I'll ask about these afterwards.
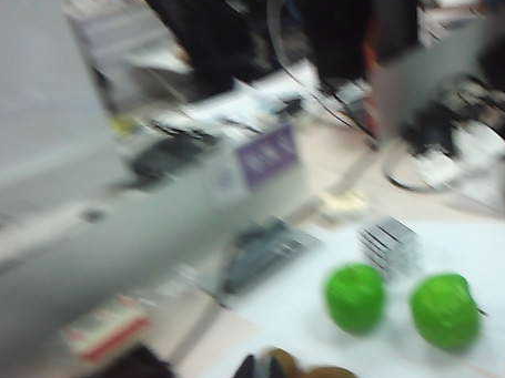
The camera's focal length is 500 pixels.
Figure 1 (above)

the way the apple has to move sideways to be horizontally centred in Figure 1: left.
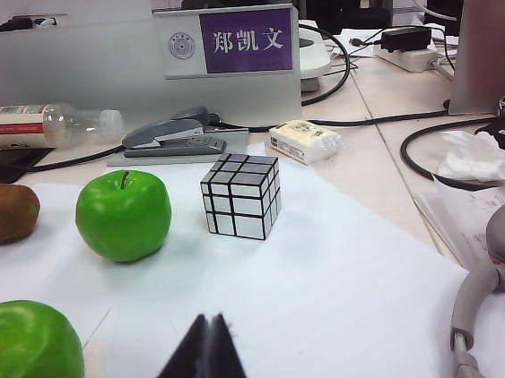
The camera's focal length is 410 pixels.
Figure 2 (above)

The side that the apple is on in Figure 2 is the left.
